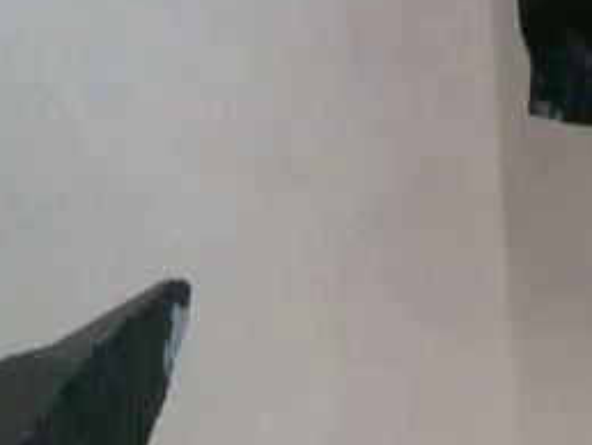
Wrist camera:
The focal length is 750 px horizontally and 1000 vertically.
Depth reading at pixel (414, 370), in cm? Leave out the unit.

45.9

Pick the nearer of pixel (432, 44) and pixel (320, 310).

pixel (432, 44)

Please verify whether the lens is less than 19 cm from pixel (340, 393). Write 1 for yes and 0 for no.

0

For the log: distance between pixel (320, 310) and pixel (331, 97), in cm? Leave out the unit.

10.1

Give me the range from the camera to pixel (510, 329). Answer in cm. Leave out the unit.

44.0

